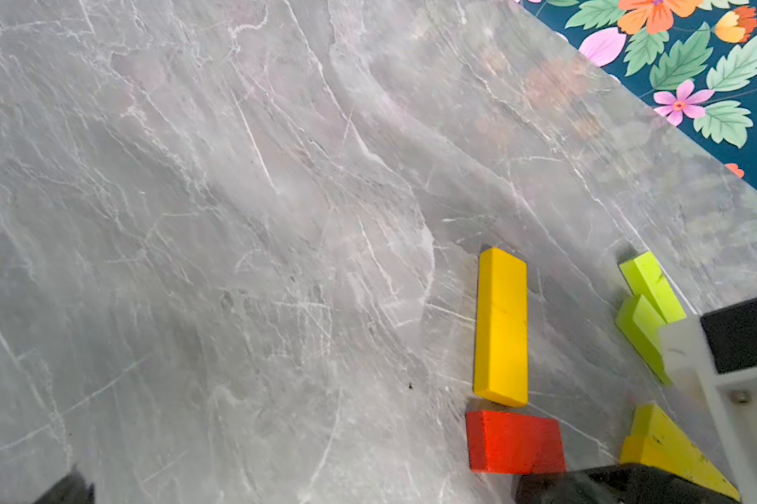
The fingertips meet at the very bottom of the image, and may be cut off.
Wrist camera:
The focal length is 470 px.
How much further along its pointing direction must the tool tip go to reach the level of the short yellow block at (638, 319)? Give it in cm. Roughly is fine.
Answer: 22 centimeters.
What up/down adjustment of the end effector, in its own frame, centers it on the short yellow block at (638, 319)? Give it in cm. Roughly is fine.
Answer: Down: 13 centimeters.
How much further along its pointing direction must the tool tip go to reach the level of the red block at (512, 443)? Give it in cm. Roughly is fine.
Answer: 12 centimeters.
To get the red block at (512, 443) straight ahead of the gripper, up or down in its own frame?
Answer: Down.
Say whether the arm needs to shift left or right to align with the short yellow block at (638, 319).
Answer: Right.
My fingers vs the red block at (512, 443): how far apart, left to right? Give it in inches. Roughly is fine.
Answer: Right: 4 inches.
